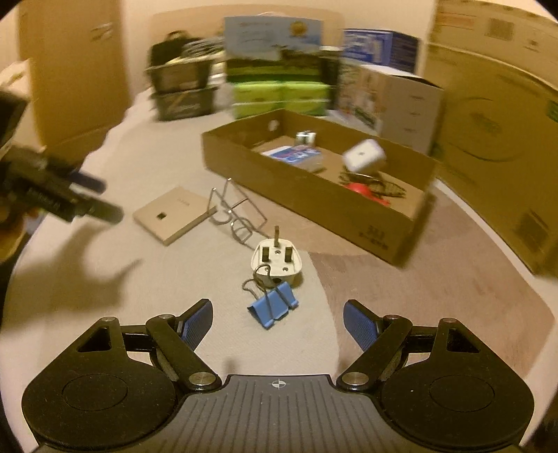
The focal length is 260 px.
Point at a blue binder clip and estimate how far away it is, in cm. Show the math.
Pixel: (270, 307)
Edge pixels: (248, 309), (283, 281)
Size in the image = √((283 − 248)² + (309 − 281)²) = 45 px
Real size ≈ 4.0 cm
Distance from the camera = focal length × real size ÷ size in the image = 260 × 4.0 ÷ 45 = 23.1 cm
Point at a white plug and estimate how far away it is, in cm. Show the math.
Pixel: (276, 252)
Edge pixels: (258, 276), (294, 246)
Size in the image = √((294 − 258)² + (276 − 246)²) = 47 px
Real size ≈ 4.4 cm
Distance from the camera = focal length × real size ÷ size in the image = 260 × 4.4 ÷ 47 = 24.3 cm
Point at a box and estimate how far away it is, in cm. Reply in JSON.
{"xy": [378, 228], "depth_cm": 26.4}
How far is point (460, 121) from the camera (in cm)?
35.3
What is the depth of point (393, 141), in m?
0.42
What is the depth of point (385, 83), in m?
0.35
